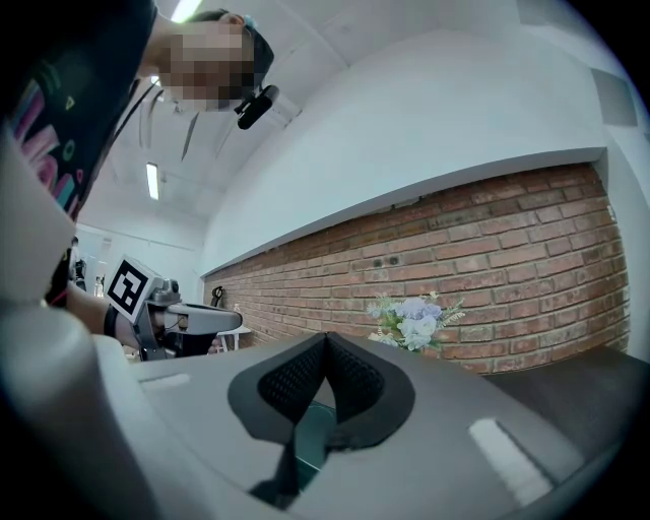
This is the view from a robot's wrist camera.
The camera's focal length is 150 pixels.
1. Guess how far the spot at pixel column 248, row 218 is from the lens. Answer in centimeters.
135.1 centimeters
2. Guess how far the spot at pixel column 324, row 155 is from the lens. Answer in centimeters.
76.8 centimeters
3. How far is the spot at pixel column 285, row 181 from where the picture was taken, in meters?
0.993 meters
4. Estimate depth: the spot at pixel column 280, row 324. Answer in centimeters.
97.4 centimeters
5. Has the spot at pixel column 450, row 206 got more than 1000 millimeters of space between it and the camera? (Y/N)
N
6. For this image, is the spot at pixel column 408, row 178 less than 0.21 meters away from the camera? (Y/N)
N
